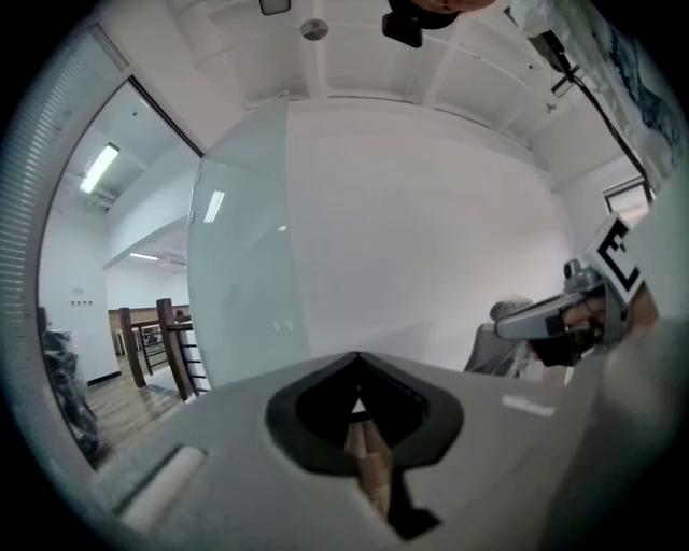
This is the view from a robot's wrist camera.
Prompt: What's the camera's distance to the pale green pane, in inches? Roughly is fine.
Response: About 24 in

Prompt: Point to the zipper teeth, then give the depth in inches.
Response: I don't see any zipper teeth in this image.

